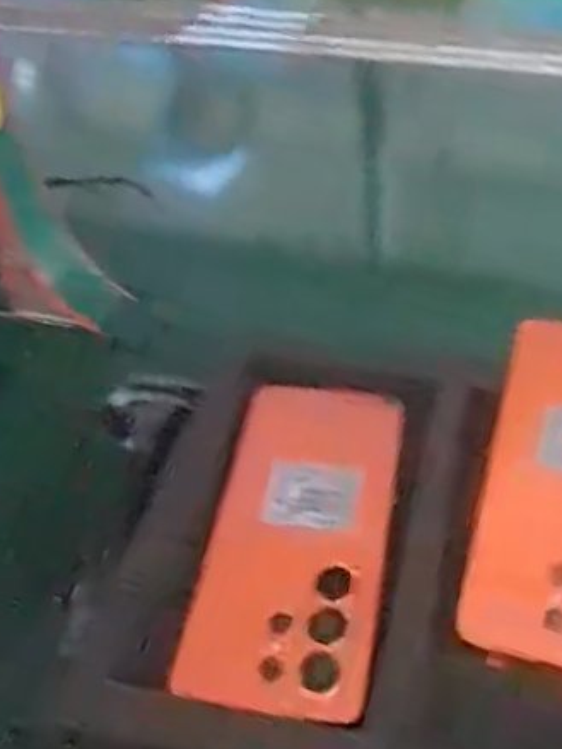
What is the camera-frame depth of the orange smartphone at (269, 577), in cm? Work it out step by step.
Edges: (316, 387), (263, 715)
Actual span across the view ≈ 15.0 cm
Span in the image = √((316 − 263)² + (715 − 387)²) = 332 px
Focal length ≈ 1000 px
Depth = focal length × actual span / span in the image = 1000 × 15.0 / 332 = 45.2 cm
